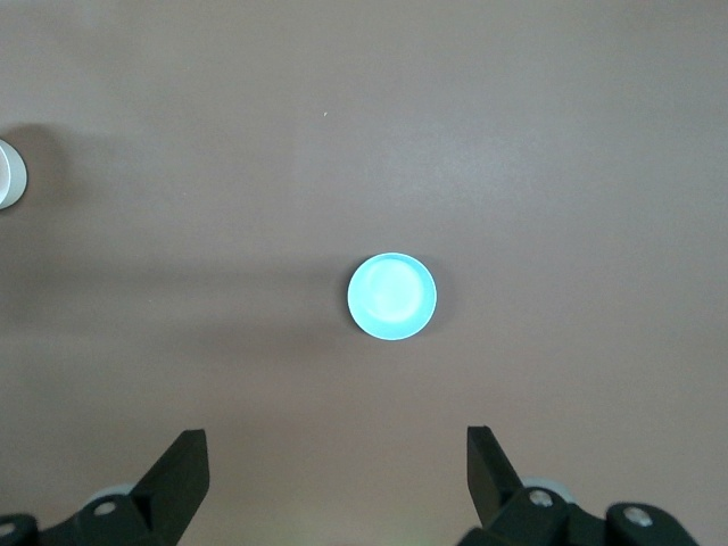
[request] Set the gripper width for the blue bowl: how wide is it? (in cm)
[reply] That'd be about 12.2 cm.
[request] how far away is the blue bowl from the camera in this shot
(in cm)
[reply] It's about 63.2 cm away.
